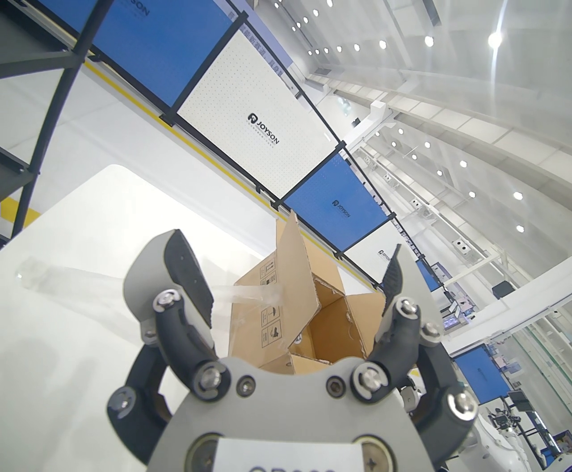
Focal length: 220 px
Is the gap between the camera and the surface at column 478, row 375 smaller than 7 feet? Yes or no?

no

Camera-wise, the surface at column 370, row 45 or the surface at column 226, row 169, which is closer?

Of the surface at column 370, row 45 and the surface at column 226, row 169, the one in front from the camera's view is the surface at column 226, row 169.

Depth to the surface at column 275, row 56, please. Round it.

The surface at column 275, row 56 is at a depth of 6 feet.

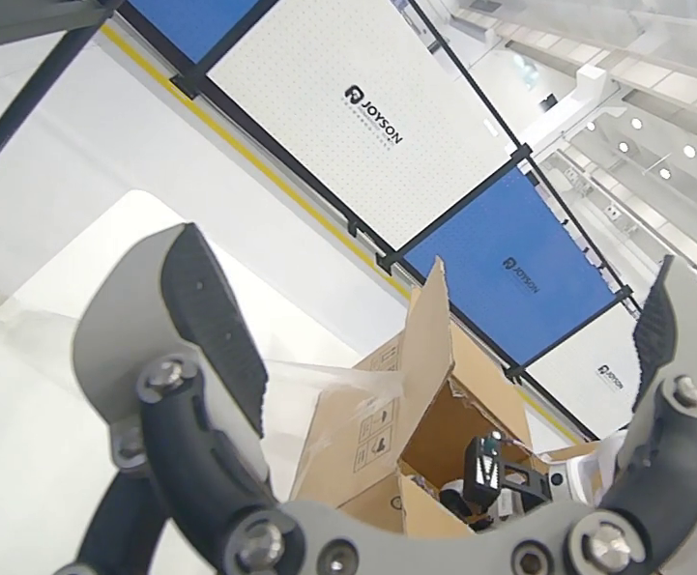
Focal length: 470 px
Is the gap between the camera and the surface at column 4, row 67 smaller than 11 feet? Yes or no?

yes

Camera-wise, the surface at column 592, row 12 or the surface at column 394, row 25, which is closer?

Of the surface at column 592, row 12 and the surface at column 394, row 25, the one in front from the camera's view is the surface at column 394, row 25.

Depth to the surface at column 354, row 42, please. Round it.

The surface at column 354, row 42 is at a depth of 7 feet.

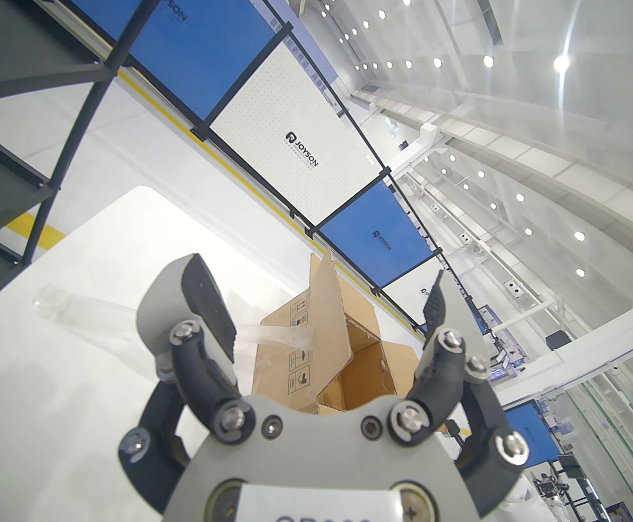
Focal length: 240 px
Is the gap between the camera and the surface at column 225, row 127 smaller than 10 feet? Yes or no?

yes

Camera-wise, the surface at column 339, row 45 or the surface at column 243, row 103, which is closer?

Of the surface at column 339, row 45 and the surface at column 243, row 103, the one in front from the camera's view is the surface at column 243, row 103.

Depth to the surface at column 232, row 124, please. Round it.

The surface at column 232, row 124 is at a depth of 7 feet.

